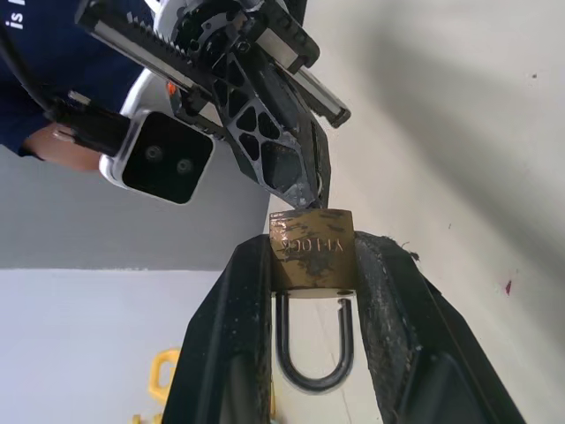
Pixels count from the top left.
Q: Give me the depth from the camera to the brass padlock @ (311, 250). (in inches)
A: About 3.6 in.
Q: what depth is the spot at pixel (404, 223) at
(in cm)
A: About 24.5 cm from the camera.
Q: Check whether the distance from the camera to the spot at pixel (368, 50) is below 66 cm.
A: yes
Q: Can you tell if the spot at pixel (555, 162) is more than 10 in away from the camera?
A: no
